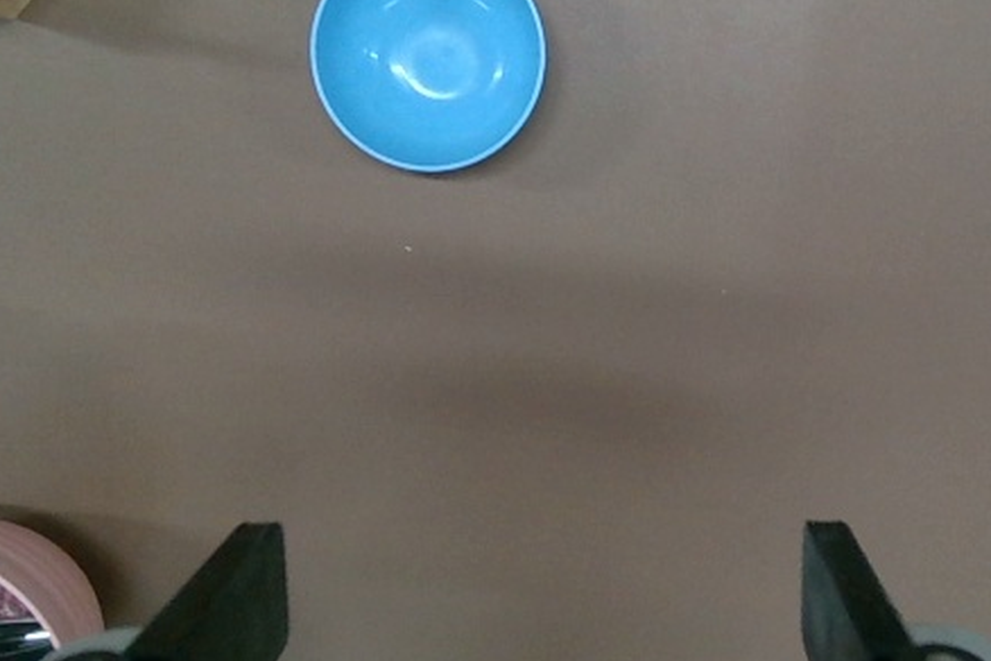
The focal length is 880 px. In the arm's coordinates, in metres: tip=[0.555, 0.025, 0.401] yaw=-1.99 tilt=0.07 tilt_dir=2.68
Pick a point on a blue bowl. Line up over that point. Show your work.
Blue bowl: at (426, 46)
Going straight down, the gripper lands at: (588, 204)
Gap right in the picture: about -0.098 m
Gap up in the picture: about 0.102 m
Picture right, in the arm's axes = (cos(yaw), sin(yaw)) = (cos(-1.99), sin(-1.99)) = (-0.407, -0.913)
Picture up, in the arm's axes = (-sin(yaw), cos(yaw)) = (0.913, -0.407)
Move = gap right * picture right + gap up * picture up = -0.098 * (-0.407, -0.913) + 0.102 * (0.913, -0.407) = (0.133, 0.048) m
Goal = tip + move = (0.555, 0.025) + (0.133, 0.048) = (0.688, 0.073) m
Length of the move = sqrt(0.133^2 + 0.048^2) = 0.141 m
Lined up before moving (within 0.02 m)? 0.141 >= 0.02, so no
